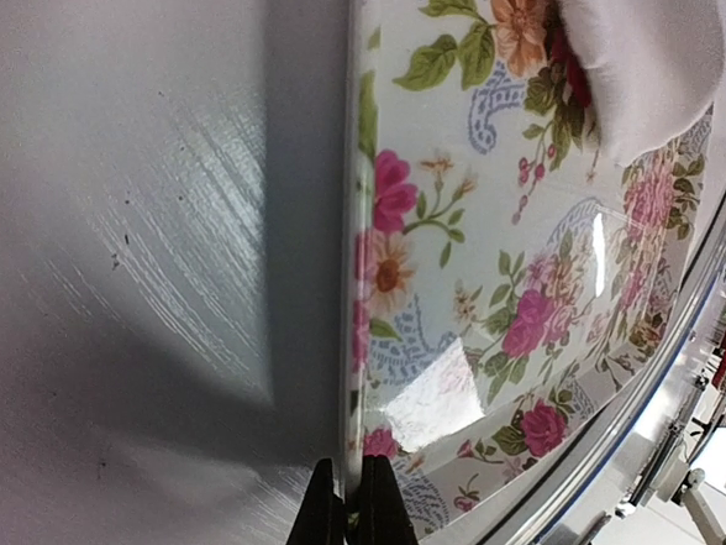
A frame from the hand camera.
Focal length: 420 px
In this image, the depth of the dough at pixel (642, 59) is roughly 9.2 centimetres.
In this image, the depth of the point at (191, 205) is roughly 6.2 centimetres.
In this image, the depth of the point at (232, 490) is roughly 8.8 centimetres.
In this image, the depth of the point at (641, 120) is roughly 10.5 centimetres.
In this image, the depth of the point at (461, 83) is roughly 7.9 centimetres.
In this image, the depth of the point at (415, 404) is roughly 10.7 centimetres.
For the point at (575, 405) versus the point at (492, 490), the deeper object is the point at (575, 405).
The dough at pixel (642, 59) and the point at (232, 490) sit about 15.9 centimetres from each other.
